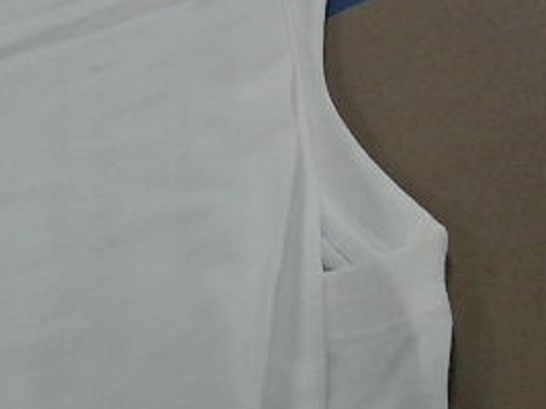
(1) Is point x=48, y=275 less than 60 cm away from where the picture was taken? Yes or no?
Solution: Yes.
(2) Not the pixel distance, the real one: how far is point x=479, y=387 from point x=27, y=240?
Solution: My estimate is 17.9 cm.
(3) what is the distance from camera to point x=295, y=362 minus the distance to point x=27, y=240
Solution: Roughly -7.1 cm.
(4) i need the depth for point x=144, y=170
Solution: The depth is 34.6 cm.
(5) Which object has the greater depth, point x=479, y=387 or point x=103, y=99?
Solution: Looks like point x=103, y=99.
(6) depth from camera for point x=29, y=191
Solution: I'd estimate 36.4 cm.
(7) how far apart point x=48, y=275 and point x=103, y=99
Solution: The distance is about 7.3 cm.
